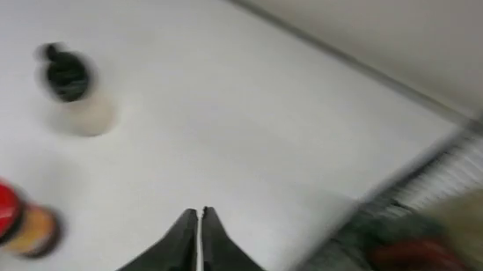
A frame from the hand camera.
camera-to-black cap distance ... 15.2 inches
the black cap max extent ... 2.5 inches
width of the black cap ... 1.8 inches
